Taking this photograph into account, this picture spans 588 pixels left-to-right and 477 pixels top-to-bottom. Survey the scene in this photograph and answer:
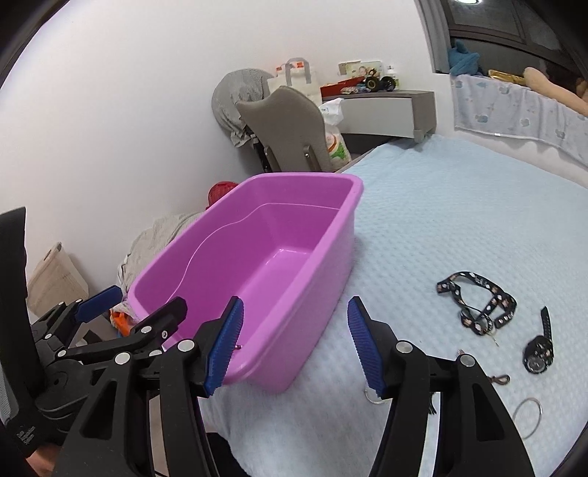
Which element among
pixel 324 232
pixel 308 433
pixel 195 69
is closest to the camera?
pixel 308 433

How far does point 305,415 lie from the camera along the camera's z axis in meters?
0.259

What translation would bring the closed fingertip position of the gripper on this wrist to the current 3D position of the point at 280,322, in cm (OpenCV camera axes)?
(-1.4, 2.5, 5.5)

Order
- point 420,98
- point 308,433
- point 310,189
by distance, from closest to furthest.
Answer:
point 308,433 < point 310,189 < point 420,98

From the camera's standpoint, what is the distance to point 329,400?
0.270m

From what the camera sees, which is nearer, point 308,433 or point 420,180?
point 308,433

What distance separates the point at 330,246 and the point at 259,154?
3.717ft

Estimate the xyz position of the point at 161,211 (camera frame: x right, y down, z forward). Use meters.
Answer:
(-0.753, -0.221, 1.102)

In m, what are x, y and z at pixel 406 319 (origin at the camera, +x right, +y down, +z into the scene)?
(0.186, 0.115, 0.333)

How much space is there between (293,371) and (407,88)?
140.7 centimetres

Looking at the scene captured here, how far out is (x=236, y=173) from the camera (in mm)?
1366

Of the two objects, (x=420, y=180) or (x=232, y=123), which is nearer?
(x=420, y=180)

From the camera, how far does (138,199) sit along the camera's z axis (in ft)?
3.237

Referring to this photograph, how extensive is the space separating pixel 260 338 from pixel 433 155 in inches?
38.91

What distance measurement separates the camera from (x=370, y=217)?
55.6 centimetres

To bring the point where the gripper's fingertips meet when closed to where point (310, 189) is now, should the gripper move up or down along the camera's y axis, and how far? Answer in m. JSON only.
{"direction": "up", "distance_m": 0.150}

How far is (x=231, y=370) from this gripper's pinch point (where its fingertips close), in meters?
0.084

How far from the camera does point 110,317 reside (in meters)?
0.709

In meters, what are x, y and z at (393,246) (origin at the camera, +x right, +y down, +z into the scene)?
(0.214, -0.008, 0.462)

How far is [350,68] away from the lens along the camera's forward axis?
1.039 meters

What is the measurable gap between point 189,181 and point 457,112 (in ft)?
5.148

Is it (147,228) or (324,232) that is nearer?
(324,232)

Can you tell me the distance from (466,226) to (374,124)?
0.669 meters

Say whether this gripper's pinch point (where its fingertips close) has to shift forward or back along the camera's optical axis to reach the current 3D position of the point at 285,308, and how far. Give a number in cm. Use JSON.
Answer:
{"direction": "forward", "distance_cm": 6.5}

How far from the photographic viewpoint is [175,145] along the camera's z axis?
1.031m

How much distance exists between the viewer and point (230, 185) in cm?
109.4

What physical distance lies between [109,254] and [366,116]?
149.6 centimetres
